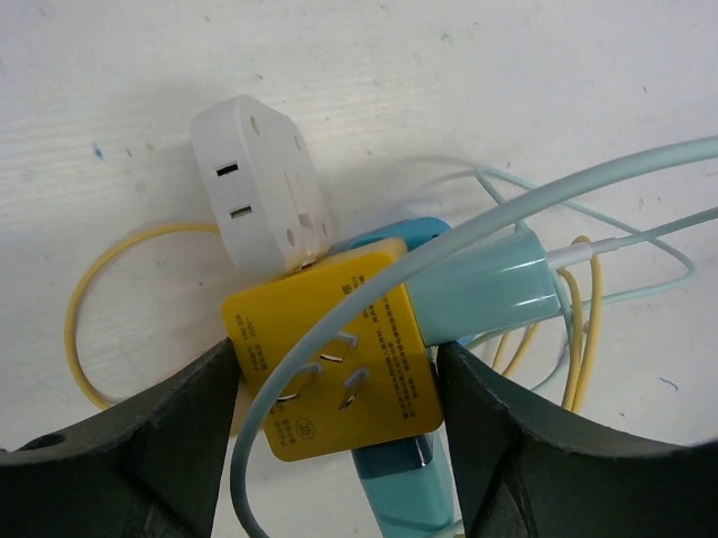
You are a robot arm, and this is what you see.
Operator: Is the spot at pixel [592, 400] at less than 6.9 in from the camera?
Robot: no
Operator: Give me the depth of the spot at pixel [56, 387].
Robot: 175 mm
